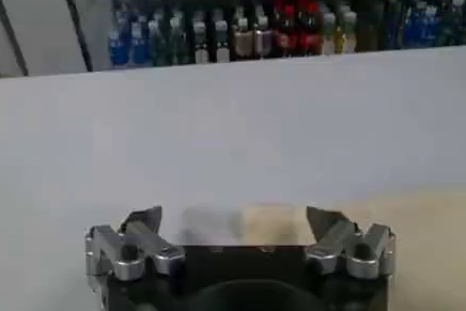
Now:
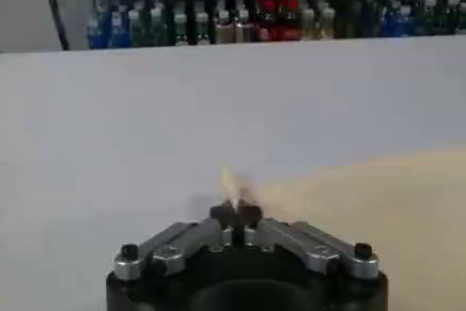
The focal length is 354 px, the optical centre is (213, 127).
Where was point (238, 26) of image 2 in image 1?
[258, 33]
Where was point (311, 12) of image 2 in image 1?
[332, 16]
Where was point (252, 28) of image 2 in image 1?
[272, 34]
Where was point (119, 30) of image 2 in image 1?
[139, 41]
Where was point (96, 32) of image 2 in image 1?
[117, 43]
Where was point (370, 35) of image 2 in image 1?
[394, 38]
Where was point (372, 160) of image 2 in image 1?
[402, 187]
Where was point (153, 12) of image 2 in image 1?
[172, 21]
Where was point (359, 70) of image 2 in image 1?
[385, 84]
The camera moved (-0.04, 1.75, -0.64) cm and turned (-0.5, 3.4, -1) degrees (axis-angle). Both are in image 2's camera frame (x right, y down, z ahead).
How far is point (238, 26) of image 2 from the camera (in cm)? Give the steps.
In image 1: (258, 33)
Lens distortion: small
Without the rotation = (258, 33) rotated by (0.5, -3.4, 1) degrees = (239, 31)
Parallax in y = 31 - 26 = 5 px, too small to triangulate
Depth by eye: about 116.9 cm
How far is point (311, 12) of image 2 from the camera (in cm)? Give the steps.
In image 1: (332, 16)
Lens distortion: small
Without the rotation = (332, 16) rotated by (0.5, -3.4, 1) degrees = (311, 17)
Parallax in y = 17 - 12 = 5 px, too small to triangulate
Depth by eye: about 118.9 cm
